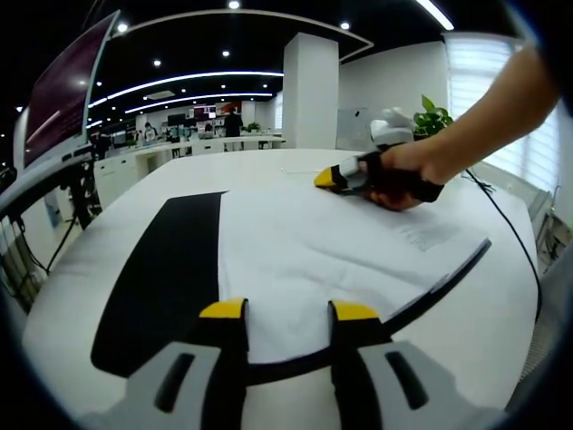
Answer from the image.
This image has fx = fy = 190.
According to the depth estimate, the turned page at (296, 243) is 0.2 m from the camera.
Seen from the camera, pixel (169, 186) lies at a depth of 0.4 m.
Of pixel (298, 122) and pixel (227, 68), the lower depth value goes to pixel (298, 122).
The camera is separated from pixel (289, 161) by 0.6 m.
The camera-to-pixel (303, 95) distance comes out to 2.4 m.
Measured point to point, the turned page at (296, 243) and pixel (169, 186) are 0.4 m apart.
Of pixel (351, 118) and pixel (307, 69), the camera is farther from pixel (351, 118).
